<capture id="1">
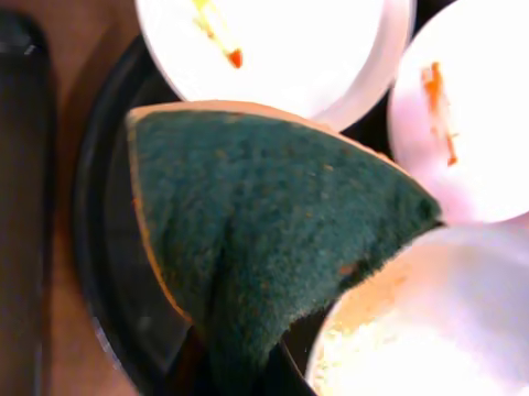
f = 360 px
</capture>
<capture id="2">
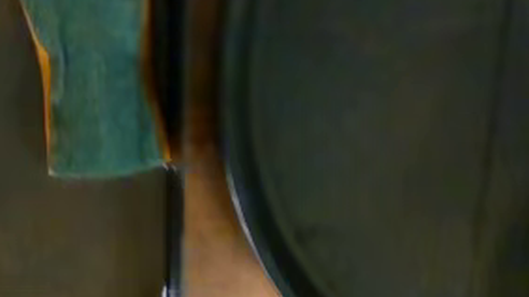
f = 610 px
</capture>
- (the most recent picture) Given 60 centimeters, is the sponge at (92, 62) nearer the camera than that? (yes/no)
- yes
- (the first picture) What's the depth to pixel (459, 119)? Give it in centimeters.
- 29.3 centimeters
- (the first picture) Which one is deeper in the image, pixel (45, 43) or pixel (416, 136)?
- pixel (416, 136)
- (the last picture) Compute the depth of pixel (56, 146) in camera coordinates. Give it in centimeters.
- 26.3 centimeters
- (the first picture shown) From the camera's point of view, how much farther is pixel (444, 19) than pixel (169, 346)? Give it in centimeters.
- 4.0 centimeters
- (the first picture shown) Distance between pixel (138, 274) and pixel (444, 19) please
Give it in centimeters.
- 28.2 centimeters
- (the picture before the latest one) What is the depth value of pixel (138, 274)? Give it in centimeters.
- 22.7 centimeters
